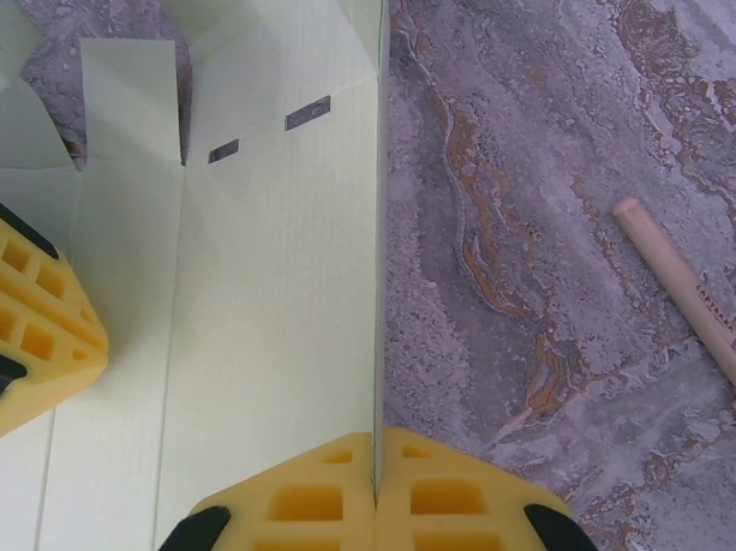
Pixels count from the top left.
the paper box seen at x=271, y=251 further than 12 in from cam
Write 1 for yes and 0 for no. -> 0
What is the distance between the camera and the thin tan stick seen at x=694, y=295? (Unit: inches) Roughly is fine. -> The thin tan stick seen at x=694, y=295 sits 7 in from the camera.
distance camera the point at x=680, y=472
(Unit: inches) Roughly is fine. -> From the viewpoint of this photo, the point at x=680, y=472 is 7 in away.
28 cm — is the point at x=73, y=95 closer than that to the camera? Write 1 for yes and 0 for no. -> 1
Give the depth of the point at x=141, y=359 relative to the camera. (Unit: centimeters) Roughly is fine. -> The point at x=141, y=359 is at a depth of 17 cm.
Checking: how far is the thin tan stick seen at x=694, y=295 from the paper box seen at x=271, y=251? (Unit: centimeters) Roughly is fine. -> The direct distance between the thin tan stick seen at x=694, y=295 and the paper box seen at x=271, y=251 works out to 15 cm.
